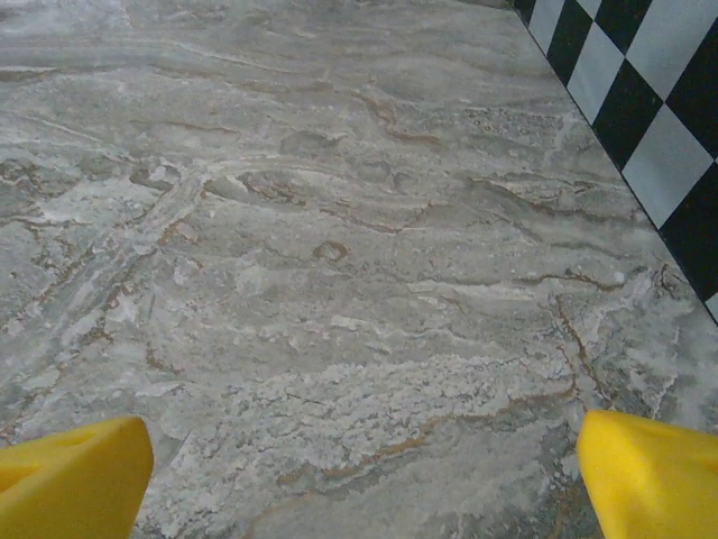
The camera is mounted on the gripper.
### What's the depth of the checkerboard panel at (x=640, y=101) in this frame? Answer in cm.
approx. 20.7 cm

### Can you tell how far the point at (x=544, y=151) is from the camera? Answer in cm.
approx. 23.6 cm

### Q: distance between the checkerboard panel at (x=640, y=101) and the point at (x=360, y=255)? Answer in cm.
approx. 15.3 cm

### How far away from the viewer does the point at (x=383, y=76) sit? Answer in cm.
approx. 28.1 cm

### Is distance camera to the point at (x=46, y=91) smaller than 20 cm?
nope

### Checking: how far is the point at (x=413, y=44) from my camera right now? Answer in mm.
approx. 306 mm

